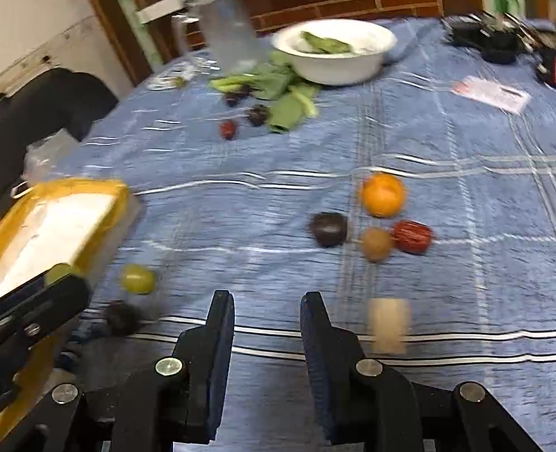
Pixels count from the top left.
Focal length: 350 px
In this image, which is closer: the spot at [100, 245] or the spot at [516, 53]?
=> the spot at [100, 245]
Which is farther away in this picture, the spot at [237, 216] or the spot at [126, 65]?
=> the spot at [126, 65]
What is the depth value of the spot at [441, 1]?
=> ~82.1 centimeters
